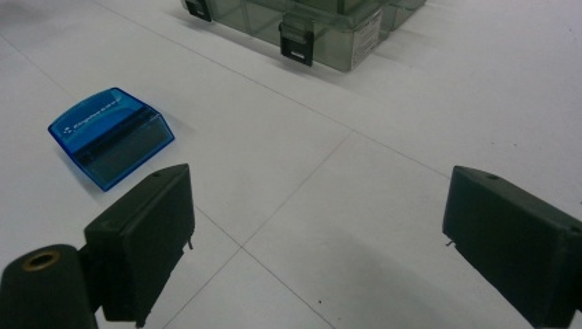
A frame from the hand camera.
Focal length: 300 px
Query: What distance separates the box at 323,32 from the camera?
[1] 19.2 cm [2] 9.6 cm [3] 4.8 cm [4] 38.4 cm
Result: [1] 19.2 cm
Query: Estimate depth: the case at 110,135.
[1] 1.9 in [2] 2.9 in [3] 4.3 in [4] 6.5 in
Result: [4] 6.5 in
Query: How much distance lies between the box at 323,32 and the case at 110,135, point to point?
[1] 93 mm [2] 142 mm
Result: [2] 142 mm
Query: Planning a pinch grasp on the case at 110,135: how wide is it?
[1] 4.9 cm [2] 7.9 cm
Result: [1] 4.9 cm
